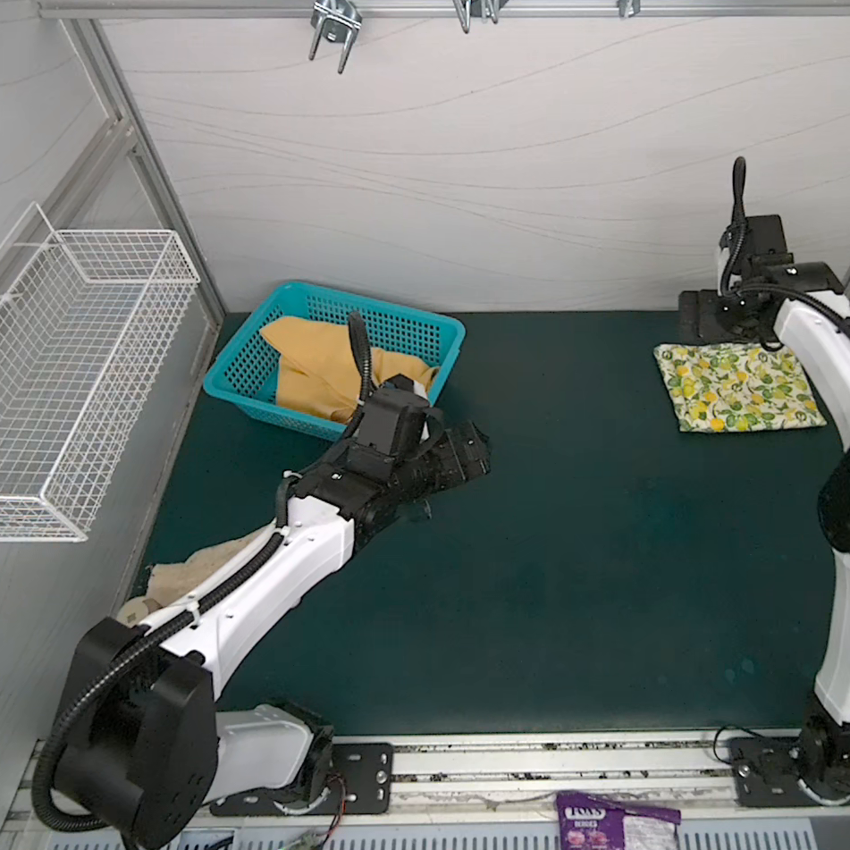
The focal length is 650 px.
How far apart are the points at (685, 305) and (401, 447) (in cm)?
46.3
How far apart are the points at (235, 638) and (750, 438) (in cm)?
86.3
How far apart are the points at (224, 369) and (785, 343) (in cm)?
81.4
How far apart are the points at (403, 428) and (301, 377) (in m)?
0.510
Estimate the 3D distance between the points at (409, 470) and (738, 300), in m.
0.408
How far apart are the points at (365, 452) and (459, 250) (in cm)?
62.5
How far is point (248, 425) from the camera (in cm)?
107.4
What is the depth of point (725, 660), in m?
0.845
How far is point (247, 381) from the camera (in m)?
1.078
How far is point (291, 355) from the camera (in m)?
1.103
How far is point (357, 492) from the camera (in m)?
0.603
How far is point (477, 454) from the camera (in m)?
0.766
